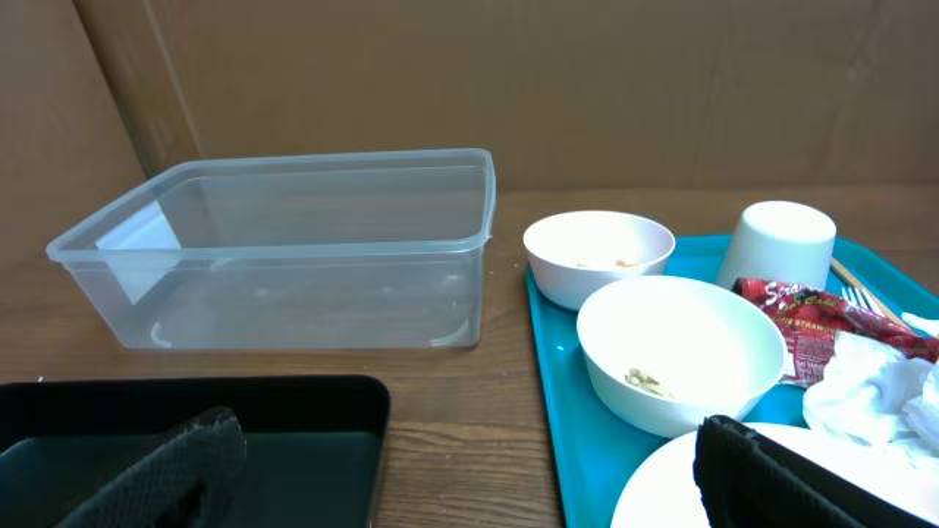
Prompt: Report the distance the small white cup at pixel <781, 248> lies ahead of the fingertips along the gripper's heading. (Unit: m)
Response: 0.222

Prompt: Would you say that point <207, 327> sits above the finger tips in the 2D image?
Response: yes

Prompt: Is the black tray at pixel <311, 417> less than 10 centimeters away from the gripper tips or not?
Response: no

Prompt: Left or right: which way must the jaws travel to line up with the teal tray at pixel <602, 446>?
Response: right

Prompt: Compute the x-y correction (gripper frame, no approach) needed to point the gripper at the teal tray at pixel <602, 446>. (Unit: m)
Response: right by 0.078, down by 0.148

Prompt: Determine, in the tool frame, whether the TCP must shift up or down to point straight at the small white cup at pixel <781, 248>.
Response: down

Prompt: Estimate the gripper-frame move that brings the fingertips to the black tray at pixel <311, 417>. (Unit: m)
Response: left by 0.098, down by 0.142, forward by 0.152

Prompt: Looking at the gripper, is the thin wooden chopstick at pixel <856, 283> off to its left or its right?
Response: right

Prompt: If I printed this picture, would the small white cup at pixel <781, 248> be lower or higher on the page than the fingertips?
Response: higher

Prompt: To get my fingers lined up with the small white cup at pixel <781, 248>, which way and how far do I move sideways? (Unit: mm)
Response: right by 210

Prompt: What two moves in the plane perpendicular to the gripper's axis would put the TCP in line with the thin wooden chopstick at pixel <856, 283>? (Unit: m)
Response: right by 0.321, down by 0.114

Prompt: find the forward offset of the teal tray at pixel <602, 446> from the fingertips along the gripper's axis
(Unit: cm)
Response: 13.5

